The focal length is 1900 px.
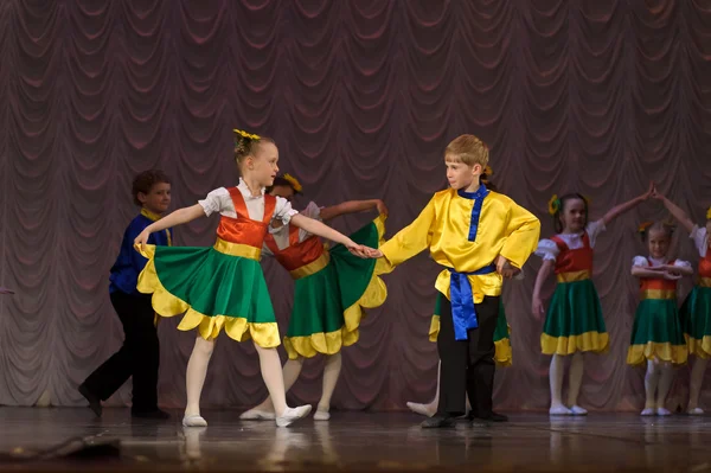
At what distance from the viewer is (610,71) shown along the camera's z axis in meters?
14.2

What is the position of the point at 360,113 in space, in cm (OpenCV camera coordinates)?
(4, -91, 1409)

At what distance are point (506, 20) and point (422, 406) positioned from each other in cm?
403

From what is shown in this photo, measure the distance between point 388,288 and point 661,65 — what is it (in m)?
2.65

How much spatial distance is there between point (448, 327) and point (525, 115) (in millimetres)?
5322

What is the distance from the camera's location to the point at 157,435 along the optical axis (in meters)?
7.57

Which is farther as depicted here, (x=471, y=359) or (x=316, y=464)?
(x=471, y=359)

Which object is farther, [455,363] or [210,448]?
[455,363]

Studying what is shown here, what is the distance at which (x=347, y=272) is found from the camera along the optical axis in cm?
1070

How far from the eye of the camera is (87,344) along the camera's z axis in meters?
13.9

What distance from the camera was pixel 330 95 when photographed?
555 inches

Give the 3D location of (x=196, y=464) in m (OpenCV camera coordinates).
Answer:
(-0.43, 0.61, 5.13)

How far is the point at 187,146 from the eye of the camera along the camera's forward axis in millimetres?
14078

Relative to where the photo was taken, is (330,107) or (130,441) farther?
(330,107)

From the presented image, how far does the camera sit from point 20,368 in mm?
13906

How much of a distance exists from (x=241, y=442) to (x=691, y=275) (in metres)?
7.81

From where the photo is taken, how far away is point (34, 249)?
556 inches

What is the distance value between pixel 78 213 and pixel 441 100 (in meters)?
2.82

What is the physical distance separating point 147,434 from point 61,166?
22.1 feet

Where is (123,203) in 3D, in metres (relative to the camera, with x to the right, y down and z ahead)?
(-1.72, -0.25, 14.10)

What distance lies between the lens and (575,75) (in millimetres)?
14234

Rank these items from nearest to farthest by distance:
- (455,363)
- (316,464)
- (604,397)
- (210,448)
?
(316,464), (210,448), (455,363), (604,397)

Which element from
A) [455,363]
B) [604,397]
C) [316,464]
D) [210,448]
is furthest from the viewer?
[604,397]
